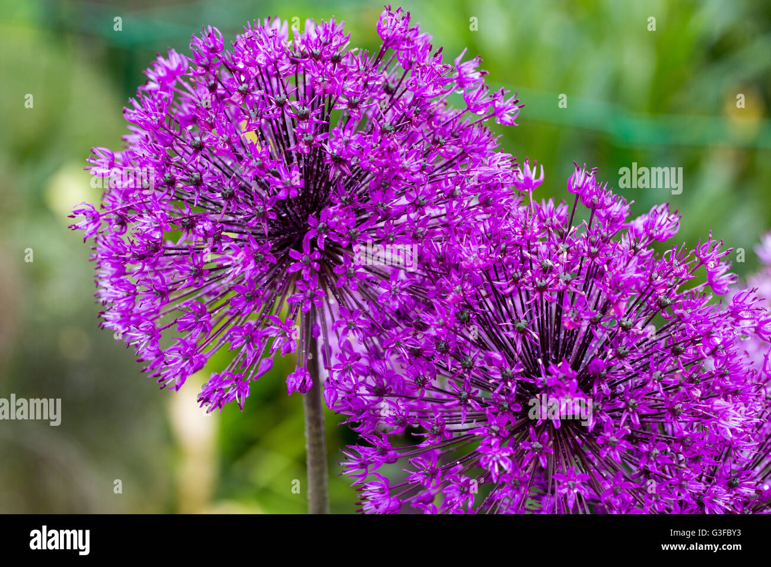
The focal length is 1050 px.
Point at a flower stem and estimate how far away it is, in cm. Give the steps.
Pixel: (315, 438)
Opposite edges: (311, 336), (318, 512)
Apparent size = sqrt((318 - 311)**2 + (512 - 336)**2) = 176 px
Physical size ~ 3.6 cm
Depth = focal length * physical size / apparent size = 1050 * 3.6 / 176 = 21.5 cm
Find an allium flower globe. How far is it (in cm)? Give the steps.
Pixel: (279, 192)
Opposite edges: (103, 318), (477, 59)
Apparent size = sqrt((477 - 103)**2 + (318 - 59)**2) = 455 px
Physical size ~ 9.0 cm
Depth = focal length * physical size / apparent size = 1050 * 9.0 / 455 = 20.8 cm
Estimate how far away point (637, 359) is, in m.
0.20
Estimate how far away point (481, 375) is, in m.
0.20
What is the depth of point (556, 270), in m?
0.20
